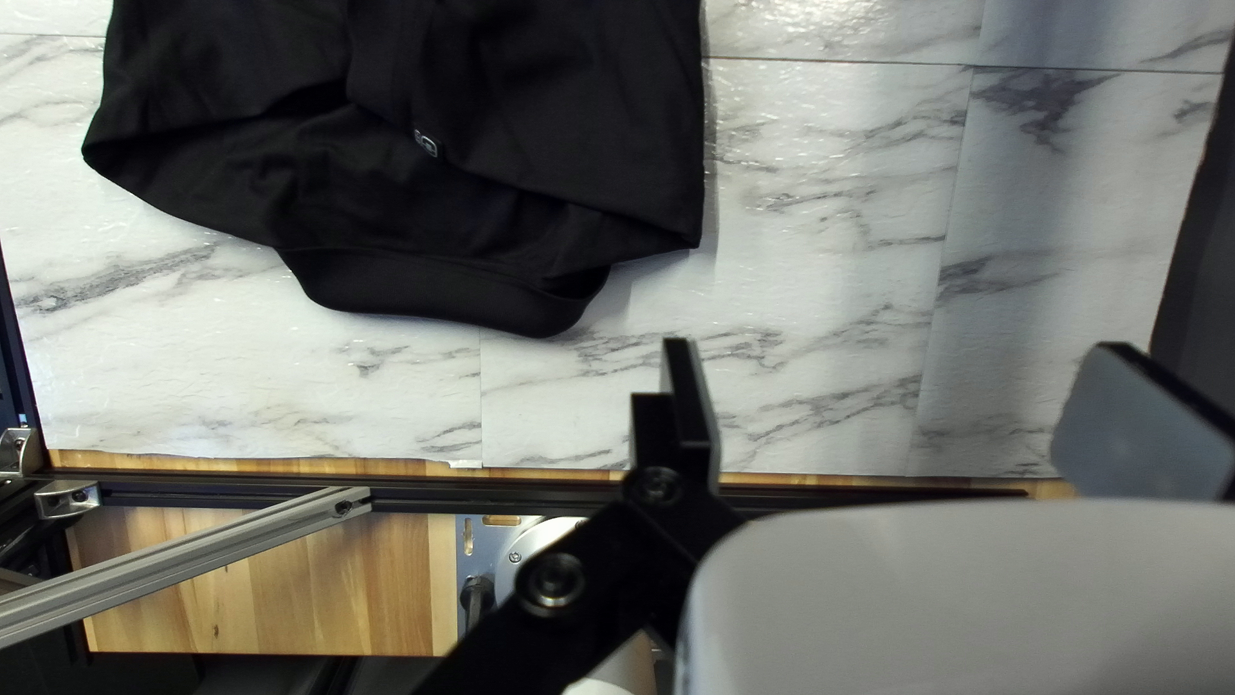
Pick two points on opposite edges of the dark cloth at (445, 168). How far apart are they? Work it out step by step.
True size ≈ 35.9 cm
Edge pixels: (94, 168), (702, 168)
Size in pixels = 702 - 94 = 608 px
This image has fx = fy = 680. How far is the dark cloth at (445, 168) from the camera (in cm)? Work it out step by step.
Distance from the camera = focal length × true size / size in pixels = 680 × 35.9 / 608 = 40.2 cm
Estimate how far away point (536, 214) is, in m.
0.423
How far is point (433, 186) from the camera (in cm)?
41.8
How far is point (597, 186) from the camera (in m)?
0.402
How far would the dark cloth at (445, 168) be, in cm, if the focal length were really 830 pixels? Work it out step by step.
Distance from the camera = focal length × true size / size in pixels = 830 × 35.9 / 608 = 49.0 cm
